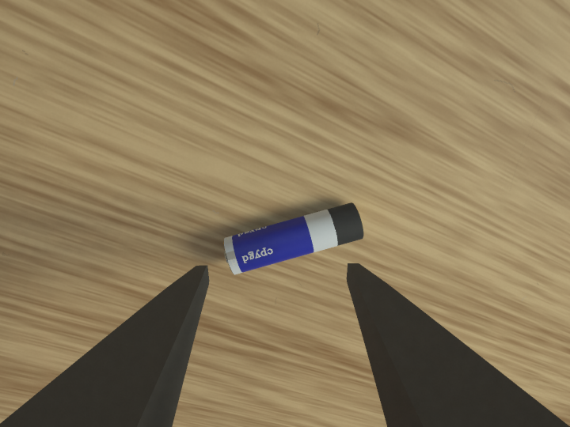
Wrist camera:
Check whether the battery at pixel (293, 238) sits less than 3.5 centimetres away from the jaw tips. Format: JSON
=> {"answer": true}
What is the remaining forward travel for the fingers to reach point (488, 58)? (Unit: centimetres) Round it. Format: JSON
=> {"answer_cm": 4}
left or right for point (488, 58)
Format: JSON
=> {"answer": "right"}
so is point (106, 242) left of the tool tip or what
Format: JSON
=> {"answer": true}
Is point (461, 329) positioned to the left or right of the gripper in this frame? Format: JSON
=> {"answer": "right"}
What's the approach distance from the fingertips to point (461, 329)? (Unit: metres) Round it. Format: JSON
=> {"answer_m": 0.04}
